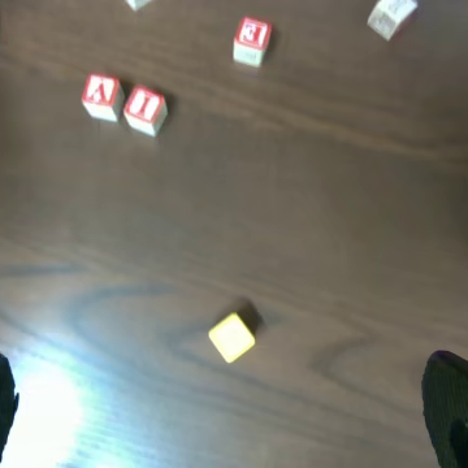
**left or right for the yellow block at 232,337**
Going by the photo, right.

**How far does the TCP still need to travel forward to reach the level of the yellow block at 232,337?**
21.8 cm ahead.

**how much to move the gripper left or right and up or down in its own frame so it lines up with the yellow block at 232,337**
It's 1.6 cm to the right and 16.0 cm down in the gripper's frame.

